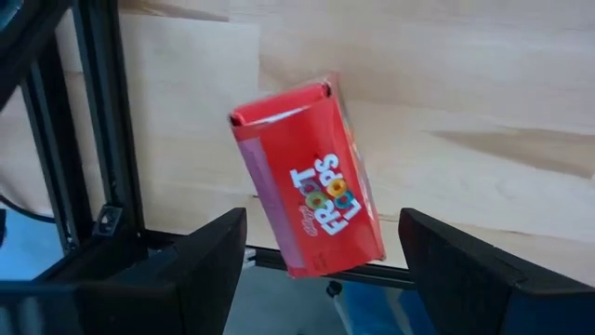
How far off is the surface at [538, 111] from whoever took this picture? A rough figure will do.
8 inches
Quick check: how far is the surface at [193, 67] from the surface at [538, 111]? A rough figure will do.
10 inches
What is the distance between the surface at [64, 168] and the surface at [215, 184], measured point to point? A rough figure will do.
5 inches
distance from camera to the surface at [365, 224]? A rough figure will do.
5 inches
